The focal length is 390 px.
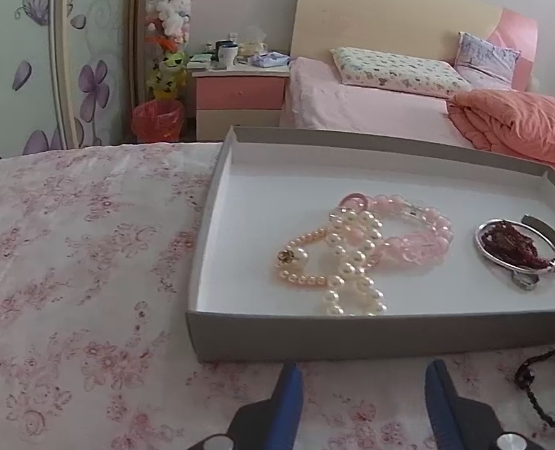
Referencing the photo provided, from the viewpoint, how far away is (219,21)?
1.878 m

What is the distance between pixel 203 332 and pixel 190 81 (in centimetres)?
191.2

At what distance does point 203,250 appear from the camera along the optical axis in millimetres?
202

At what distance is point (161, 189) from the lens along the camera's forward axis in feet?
0.983

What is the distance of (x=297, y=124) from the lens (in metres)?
1.370

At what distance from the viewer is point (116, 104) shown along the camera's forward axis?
179.4cm

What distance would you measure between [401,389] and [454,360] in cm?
3.6

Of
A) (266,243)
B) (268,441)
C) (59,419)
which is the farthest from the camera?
(266,243)

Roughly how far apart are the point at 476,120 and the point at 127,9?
69.42 inches

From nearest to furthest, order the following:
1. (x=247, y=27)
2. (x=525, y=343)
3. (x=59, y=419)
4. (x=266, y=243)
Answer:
(x=59, y=419) → (x=525, y=343) → (x=266, y=243) → (x=247, y=27)

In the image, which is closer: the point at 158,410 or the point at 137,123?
the point at 158,410

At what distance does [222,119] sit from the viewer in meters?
1.860

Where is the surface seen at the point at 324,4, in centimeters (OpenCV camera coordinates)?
(17.6, -116.8, 178.6)

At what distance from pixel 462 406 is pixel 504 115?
1228mm

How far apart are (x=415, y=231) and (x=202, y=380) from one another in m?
0.176

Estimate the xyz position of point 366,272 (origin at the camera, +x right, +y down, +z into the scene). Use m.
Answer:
(0.053, 0.028, 0.225)

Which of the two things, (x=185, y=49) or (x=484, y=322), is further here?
(x=185, y=49)

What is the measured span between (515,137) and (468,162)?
2.827ft

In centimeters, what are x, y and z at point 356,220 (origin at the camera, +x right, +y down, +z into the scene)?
(5.1, -0.3, 24.7)

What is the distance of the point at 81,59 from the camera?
1318 millimetres

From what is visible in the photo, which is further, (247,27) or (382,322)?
(247,27)

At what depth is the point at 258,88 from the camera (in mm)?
1775

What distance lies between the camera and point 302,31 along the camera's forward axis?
6.116 ft
